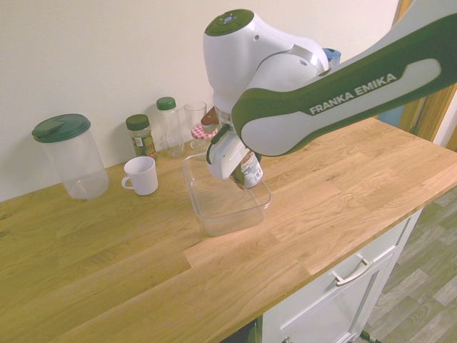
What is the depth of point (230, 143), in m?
0.491
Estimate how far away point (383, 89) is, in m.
0.264
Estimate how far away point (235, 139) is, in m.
0.499
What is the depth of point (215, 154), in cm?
49.0
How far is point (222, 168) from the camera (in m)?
0.506
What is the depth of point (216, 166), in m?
0.508
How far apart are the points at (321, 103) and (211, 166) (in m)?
0.266
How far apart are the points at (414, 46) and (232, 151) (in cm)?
32.6
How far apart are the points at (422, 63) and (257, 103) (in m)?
0.159
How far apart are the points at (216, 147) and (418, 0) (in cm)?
32.2
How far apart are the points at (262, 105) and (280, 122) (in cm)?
2.9
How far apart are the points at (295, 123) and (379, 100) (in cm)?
8.6
